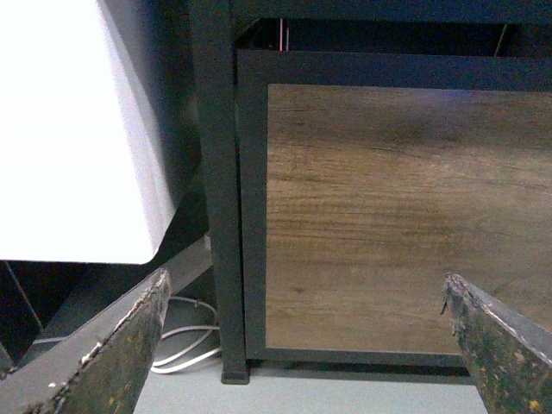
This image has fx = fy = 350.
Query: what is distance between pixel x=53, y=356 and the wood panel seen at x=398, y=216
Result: 0.359 metres
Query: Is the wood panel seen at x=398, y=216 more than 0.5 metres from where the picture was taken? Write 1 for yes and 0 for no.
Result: 0
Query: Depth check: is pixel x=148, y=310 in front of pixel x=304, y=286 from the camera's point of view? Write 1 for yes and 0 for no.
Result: 1
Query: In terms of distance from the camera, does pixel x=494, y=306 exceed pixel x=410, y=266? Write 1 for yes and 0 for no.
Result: 0
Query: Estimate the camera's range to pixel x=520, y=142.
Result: 0.325 metres
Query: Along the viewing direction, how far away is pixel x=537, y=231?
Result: 0.380 metres
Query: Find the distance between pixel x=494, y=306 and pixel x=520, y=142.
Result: 0.316 metres
